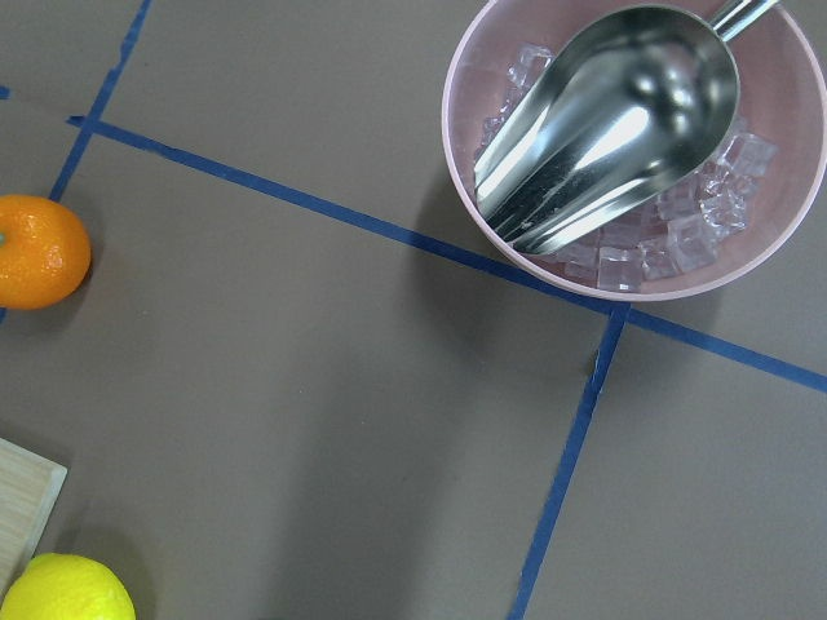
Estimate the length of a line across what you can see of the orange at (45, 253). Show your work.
Physical size ≈ 7.0 cm
Opposite edges: (45, 199), (45, 305)
Size in the image = 305 − 199 = 106 px
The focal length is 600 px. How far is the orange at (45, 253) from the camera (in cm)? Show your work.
Distance = focal length × physical size / size in the image = 600 × 7.0 / 106 = 39.6 cm
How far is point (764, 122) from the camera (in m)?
0.350
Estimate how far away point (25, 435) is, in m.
0.409
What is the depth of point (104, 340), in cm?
41.5
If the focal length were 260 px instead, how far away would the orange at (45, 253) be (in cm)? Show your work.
Distance = focal length × physical size / size in the image = 260 × 7.0 / 106 = 17.2 cm
